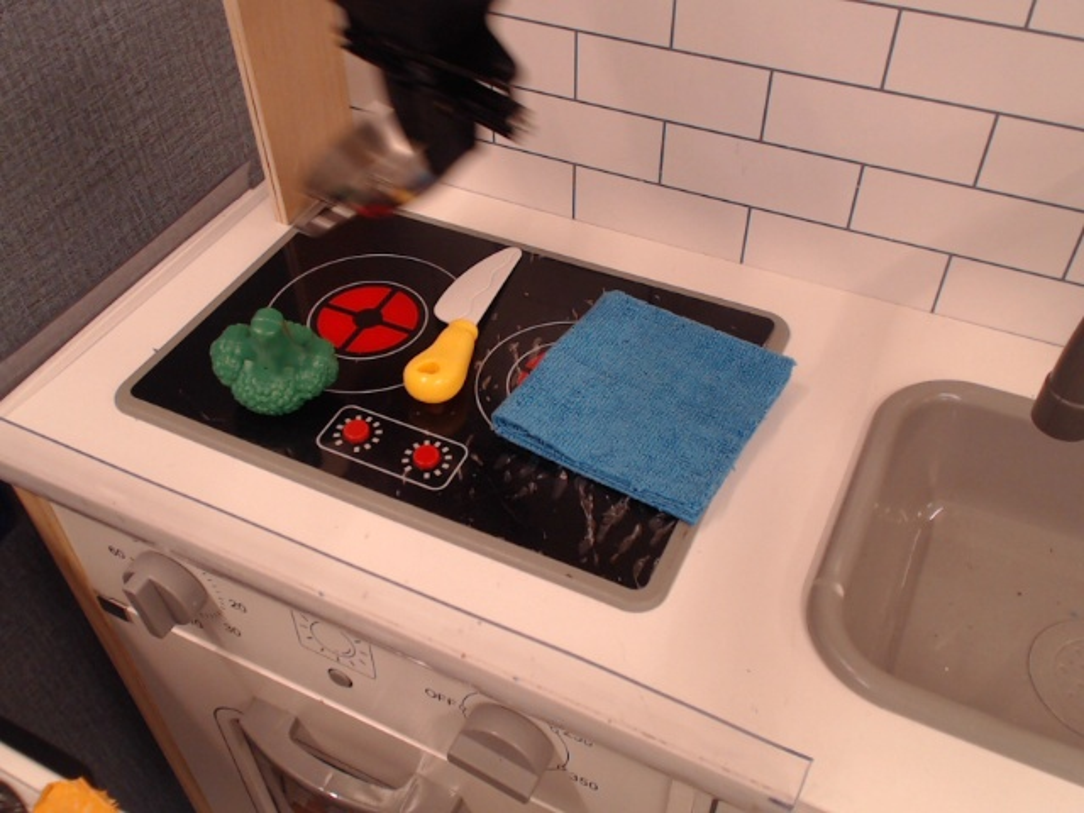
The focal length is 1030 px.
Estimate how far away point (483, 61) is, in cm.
39.0
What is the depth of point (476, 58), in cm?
39.2
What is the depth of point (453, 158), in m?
0.44
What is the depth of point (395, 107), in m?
0.44
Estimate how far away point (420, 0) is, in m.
0.38
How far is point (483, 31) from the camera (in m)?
0.40
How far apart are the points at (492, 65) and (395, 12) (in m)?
0.04
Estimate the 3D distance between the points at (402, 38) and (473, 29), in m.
0.03
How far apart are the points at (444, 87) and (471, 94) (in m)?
0.01
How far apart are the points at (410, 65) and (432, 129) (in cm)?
2.7
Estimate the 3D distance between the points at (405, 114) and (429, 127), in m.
0.02
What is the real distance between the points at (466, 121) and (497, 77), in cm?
6.1
